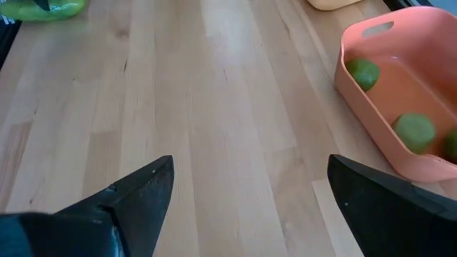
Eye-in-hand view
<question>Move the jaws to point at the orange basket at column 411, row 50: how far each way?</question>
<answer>Move 10 in to the right and 2 in up.</answer>
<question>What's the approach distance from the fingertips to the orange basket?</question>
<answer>It's 10 in.</answer>
